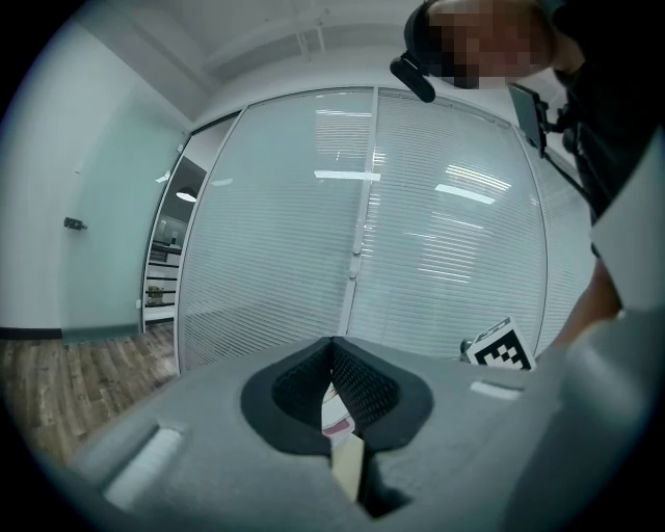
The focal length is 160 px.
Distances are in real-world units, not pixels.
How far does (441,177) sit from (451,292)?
1.782ft

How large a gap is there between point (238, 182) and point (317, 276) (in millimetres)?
773

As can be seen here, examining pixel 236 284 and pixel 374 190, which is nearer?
pixel 374 190

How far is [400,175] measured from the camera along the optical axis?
0.648m

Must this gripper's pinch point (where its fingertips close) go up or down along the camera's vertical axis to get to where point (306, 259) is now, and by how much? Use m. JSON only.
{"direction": "up", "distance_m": 0.070}

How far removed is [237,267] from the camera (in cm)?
74.7

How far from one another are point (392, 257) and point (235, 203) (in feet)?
2.930

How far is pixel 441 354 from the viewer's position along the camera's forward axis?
1.734 ft

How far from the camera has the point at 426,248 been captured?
59.4cm

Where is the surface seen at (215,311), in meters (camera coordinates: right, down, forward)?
(-0.654, 0.274, 0.750)

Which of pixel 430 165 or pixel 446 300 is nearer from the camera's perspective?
pixel 446 300

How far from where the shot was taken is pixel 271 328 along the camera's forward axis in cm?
67.4

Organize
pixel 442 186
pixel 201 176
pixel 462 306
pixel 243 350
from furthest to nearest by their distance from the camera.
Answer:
pixel 201 176 → pixel 243 350 → pixel 442 186 → pixel 462 306

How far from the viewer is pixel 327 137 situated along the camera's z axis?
29.14 inches

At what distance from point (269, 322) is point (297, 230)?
0.452 metres

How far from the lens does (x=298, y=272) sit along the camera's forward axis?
680 mm

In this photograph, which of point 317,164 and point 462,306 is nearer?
point 462,306

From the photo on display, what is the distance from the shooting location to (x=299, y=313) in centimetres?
65.8

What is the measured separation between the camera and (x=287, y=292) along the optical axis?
679 millimetres

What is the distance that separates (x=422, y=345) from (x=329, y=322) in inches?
15.83

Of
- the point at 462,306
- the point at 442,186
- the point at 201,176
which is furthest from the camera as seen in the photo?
the point at 201,176

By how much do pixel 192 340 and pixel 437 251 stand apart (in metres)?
1.487

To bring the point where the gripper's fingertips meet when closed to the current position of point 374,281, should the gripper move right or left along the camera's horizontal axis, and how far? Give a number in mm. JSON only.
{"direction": "right", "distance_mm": 168}

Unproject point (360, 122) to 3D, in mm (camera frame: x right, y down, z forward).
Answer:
(167, -818, 719)

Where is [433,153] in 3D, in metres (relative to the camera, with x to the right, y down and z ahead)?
(0.533, -0.571, 0.628)

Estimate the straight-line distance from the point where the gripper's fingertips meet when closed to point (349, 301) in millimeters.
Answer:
511

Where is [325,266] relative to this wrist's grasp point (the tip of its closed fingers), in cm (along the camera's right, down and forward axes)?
(-3.1, -3.9, 55.0)
